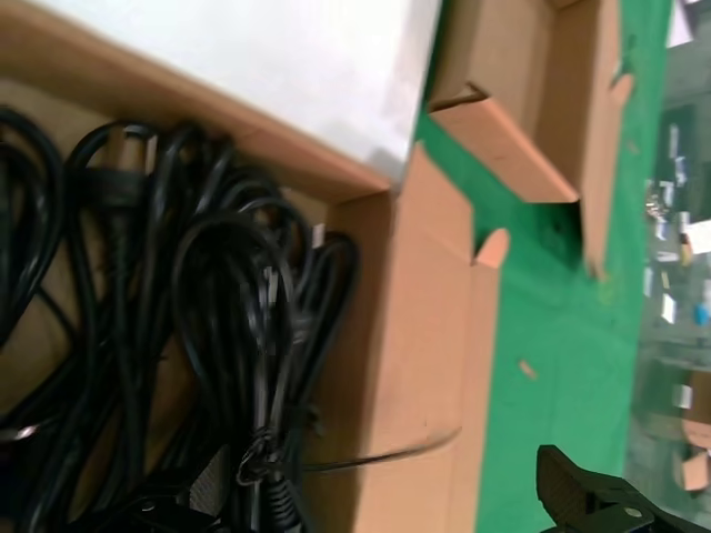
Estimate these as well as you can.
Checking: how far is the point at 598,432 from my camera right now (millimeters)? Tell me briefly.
From where the picture was taken, the point at 598,432 is about 580 millimeters away.
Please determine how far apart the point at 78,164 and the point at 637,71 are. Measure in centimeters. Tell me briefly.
Measured point to point, the point at 78,164 and the point at 637,71 are 80.4 centimeters apart.
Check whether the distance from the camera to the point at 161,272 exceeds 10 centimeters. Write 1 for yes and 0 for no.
1
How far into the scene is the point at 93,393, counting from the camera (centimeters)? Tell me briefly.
The point at 93,393 sits 17.0 centimeters from the camera.
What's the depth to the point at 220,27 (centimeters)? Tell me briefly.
Relative to the camera, the point at 220,27 sits at a depth of 21.8 centimeters.
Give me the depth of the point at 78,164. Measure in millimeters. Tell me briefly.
The depth of the point at 78,164 is 171 millimeters.
